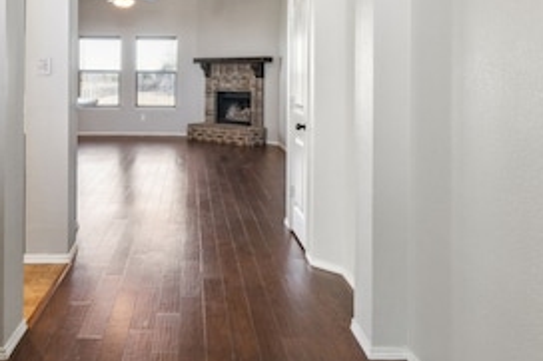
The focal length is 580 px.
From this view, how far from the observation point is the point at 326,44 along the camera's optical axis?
3657 millimetres

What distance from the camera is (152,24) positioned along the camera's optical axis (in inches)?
420

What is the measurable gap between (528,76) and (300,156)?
2.73m

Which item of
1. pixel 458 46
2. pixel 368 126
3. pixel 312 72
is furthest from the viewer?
pixel 312 72

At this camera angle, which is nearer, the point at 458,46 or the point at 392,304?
the point at 458,46

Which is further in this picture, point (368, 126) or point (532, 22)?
point (368, 126)

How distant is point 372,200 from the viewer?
2623mm

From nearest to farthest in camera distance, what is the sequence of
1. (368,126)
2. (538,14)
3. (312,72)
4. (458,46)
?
1. (538,14)
2. (458,46)
3. (368,126)
4. (312,72)

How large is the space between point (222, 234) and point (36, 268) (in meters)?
1.45

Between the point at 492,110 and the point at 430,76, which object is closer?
the point at 492,110

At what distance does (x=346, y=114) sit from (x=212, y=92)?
7.40 m

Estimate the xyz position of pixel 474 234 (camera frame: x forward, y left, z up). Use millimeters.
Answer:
(2064, -649, -157)

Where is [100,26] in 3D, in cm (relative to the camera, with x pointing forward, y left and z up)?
(1065, 334, 300)

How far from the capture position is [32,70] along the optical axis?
3468 mm

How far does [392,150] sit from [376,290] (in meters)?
0.61

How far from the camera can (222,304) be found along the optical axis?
319 cm

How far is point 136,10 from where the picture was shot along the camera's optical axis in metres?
10.6

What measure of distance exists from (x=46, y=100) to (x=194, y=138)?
739cm

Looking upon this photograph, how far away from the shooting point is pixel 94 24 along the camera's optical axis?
34.9 feet

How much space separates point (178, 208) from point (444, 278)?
3.39 m

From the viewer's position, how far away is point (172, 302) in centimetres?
318

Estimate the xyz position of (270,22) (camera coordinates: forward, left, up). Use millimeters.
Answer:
(9932, 30, 2790)

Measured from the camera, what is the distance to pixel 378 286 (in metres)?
2.67
